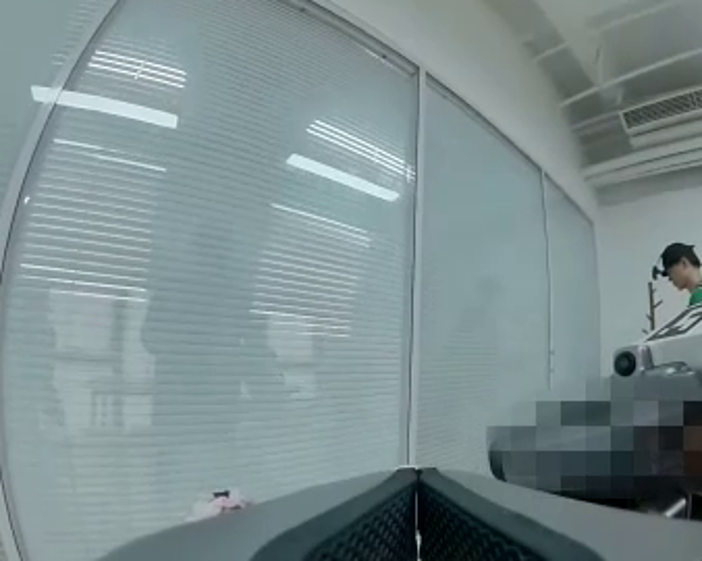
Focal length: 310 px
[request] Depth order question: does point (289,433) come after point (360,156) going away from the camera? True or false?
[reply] False.
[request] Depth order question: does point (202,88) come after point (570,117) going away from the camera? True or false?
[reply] False.
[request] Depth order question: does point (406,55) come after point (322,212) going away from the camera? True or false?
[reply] True.
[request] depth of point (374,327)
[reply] Around 935 mm.
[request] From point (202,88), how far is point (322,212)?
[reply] Around 462 mm.
